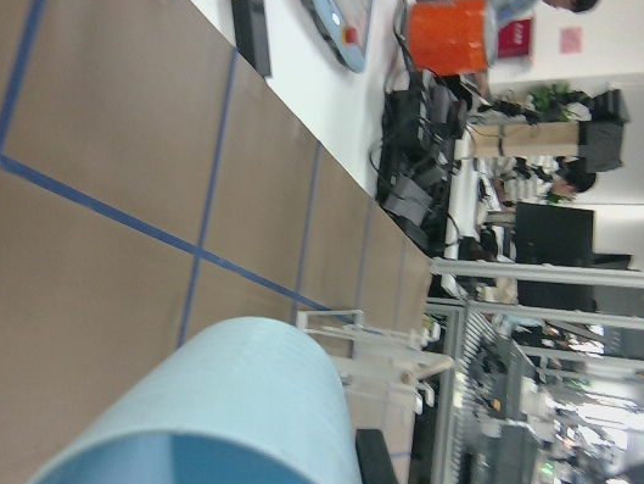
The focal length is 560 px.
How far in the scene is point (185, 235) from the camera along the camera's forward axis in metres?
0.471

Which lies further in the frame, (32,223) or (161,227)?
(161,227)

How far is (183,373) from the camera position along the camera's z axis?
138 millimetres

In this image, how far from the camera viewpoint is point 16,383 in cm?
36.7

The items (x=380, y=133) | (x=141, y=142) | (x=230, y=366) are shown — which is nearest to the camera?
(x=230, y=366)

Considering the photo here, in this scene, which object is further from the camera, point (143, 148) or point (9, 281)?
point (143, 148)

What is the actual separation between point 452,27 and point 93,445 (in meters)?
1.095

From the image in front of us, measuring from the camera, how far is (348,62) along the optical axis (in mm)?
932

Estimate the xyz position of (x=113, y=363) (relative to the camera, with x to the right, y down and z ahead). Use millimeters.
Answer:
(-158, 93, 422)

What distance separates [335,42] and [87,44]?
1.852 feet

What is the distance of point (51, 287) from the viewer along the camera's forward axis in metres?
0.384

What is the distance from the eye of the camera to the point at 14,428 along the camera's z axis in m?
0.366

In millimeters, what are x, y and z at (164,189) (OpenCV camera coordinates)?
(-127, -42, 454)

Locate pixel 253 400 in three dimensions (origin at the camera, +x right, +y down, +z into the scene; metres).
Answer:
(-0.015, 0.035, 0.124)

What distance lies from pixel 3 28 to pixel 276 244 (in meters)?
0.296

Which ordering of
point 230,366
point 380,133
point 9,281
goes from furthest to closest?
point 380,133 → point 9,281 → point 230,366

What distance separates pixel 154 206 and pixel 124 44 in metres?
0.123

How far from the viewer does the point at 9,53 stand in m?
0.360

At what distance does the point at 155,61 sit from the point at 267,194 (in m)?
0.163

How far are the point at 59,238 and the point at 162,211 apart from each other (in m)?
0.087

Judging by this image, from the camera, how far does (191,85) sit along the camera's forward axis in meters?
0.475

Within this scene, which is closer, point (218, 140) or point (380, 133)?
point (218, 140)

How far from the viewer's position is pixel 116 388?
0.424 metres
